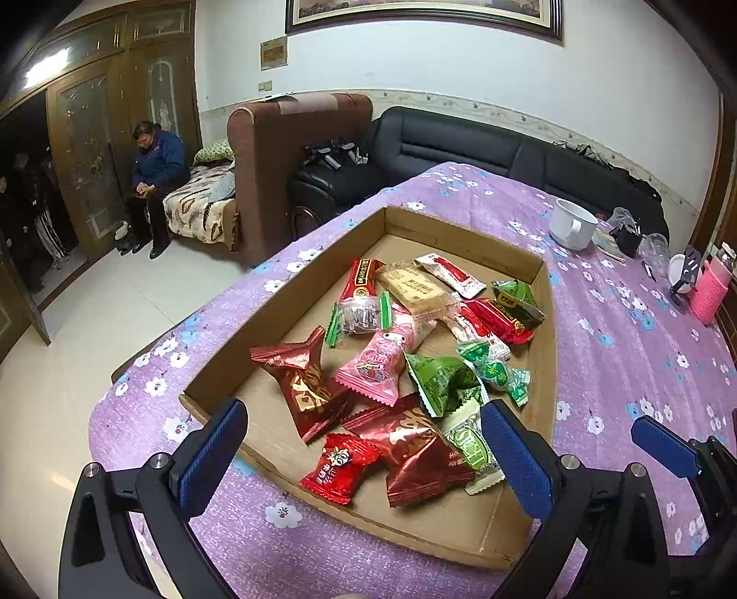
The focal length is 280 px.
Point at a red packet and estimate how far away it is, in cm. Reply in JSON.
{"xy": [316, 400], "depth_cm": 16.3}
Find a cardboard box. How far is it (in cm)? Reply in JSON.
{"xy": [484, 529], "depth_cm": 12.2}
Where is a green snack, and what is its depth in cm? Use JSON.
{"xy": [461, 427], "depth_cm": 15.3}
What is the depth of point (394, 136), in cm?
137.0
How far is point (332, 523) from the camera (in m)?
0.128
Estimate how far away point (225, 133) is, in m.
2.191
